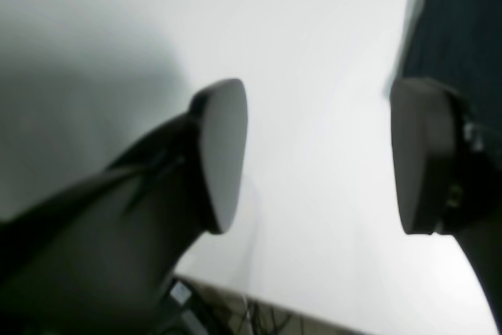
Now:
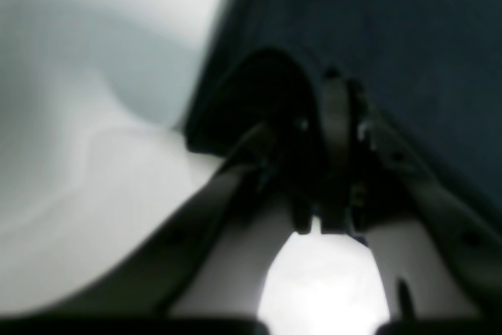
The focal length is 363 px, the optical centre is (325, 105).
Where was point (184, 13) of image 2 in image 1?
out of view
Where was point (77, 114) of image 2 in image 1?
[313, 20]
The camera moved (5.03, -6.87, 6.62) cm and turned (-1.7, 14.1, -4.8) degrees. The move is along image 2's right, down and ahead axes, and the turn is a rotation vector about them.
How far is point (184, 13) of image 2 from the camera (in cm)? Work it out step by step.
Same point in image 1: out of view, so can't triangulate
Depth by eye ≈ 18.7 cm
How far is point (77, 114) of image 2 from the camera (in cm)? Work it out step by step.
Same point in image 1: (313, 20)
Lens distortion: small
With the camera's turn undone = (313, 20) rotated by (1.7, -14.1, 4.8) degrees = (229, 1)
Disparity in x = 229 − 77 = 152 px
Pixels from centre = 229 − 325 = -96 px
Depth = (focal length × move right − pixels from centre × move ahead) / disparity = (363 × 5.03 − (-96) × 6.62) / 152 = (1825.89 − (-635.52)) / 152 = 2461.41 / 152 = 16.2 cm
